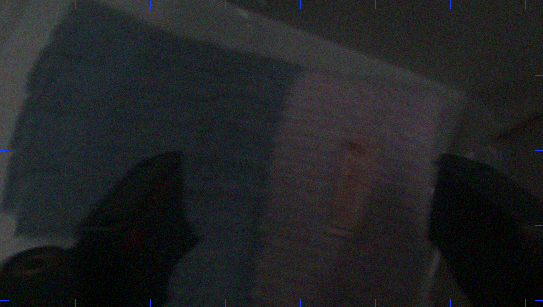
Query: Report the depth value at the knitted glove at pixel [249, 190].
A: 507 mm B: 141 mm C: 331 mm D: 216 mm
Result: B: 141 mm
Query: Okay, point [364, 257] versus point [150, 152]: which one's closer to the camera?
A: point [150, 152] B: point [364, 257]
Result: B: point [364, 257]
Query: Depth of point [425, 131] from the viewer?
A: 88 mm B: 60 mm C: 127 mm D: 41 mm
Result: C: 127 mm
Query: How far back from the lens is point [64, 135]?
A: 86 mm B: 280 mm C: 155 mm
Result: C: 155 mm
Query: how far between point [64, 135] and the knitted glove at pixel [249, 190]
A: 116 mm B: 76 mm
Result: B: 76 mm
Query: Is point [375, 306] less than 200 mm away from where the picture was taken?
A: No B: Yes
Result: B: Yes
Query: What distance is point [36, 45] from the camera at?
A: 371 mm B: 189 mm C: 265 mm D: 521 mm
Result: B: 189 mm
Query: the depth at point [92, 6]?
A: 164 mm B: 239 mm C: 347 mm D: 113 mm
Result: A: 164 mm
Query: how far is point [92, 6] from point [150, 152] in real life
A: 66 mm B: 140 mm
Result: A: 66 mm
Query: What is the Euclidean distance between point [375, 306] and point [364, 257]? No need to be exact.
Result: 15 mm
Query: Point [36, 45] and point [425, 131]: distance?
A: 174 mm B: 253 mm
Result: A: 174 mm
